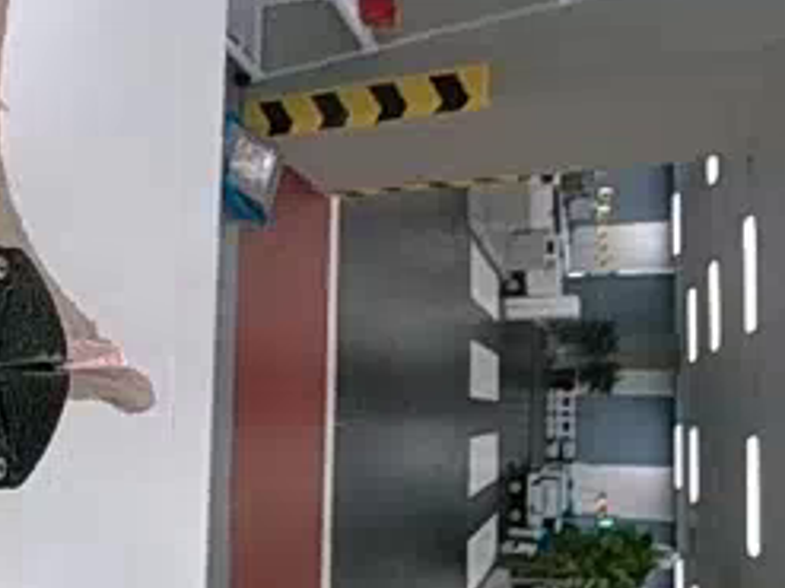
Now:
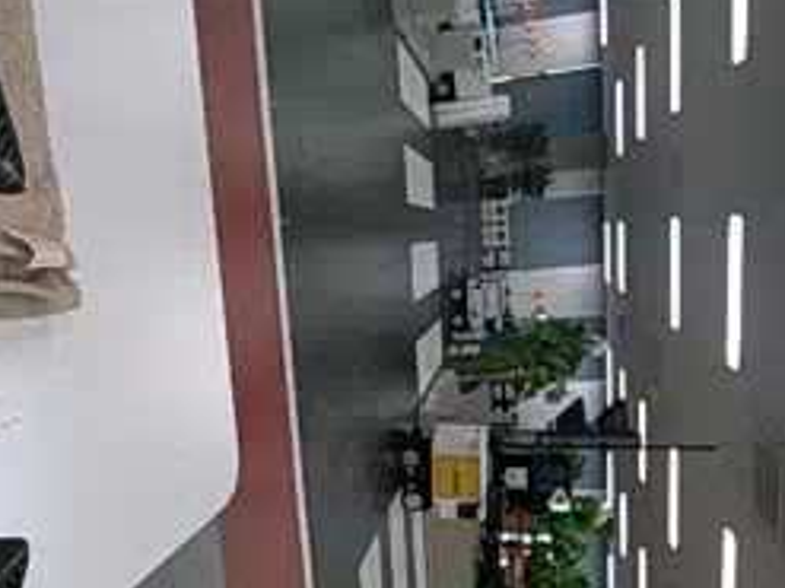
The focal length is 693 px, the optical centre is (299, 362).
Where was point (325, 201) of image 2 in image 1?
[383, 391]
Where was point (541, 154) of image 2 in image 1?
[611, 350]
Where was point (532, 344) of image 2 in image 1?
[593, 552]
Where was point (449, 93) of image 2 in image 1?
[520, 290]
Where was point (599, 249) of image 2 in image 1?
[670, 451]
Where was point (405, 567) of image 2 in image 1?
out of view
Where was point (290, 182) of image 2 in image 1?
[350, 382]
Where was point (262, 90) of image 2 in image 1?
[331, 295]
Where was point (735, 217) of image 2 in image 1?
out of view
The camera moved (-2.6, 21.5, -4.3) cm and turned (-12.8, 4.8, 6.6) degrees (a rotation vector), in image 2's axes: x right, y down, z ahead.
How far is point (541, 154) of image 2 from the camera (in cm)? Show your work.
In image 1: (611, 350)
Lens distortion: small
With the camera's turn undone = (611, 350) rotated by (12.8, -4.8, -6.6) degrees = (541, 162)
Parallax in y = 162 − 154 = 8 px, too small to triangulate
Depth by eye ≈ 1288.5 cm
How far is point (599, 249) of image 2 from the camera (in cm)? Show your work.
In image 1: (670, 451)
Lens distortion: small
With the camera's turn undone = (670, 451) rotated by (12.8, -4.8, -6.6) degrees = (598, 257)
Parallax in y = 257 − 249 = 8 px, too small to triangulate
Depth by eye ≈ 1297.8 cm
